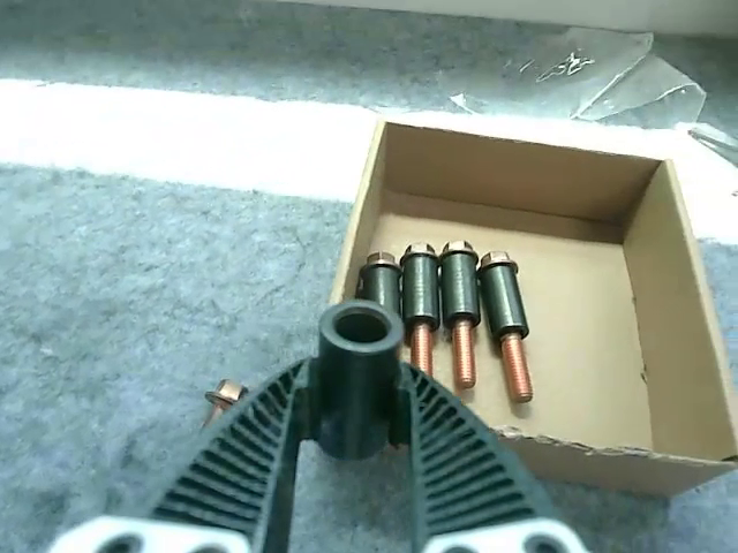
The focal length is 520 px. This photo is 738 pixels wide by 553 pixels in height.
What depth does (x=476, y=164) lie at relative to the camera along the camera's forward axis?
0.278 metres

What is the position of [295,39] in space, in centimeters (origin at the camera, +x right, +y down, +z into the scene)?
(-6.5, -17.9, 39.2)

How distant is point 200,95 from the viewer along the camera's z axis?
34.8cm

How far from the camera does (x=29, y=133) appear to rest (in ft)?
1.040

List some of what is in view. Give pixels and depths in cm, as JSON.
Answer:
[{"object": "black sleeve", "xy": [359, 356], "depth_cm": 10.4}]

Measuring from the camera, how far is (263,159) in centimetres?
31.6

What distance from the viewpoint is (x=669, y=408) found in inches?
8.65

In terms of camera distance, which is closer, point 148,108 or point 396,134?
point 396,134

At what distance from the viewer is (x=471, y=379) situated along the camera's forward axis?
8.96 inches

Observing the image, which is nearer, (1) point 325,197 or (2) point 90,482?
(2) point 90,482

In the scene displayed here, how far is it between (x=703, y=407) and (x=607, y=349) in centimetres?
5.7

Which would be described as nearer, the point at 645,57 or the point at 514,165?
the point at 514,165

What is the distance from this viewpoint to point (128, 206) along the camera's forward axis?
0.288 metres

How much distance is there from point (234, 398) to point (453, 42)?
321mm

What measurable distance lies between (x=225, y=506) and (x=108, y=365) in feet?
0.593

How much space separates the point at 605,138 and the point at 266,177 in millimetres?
222

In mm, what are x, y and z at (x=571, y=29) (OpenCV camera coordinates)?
(153, -200, 421)

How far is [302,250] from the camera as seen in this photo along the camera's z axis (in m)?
0.277
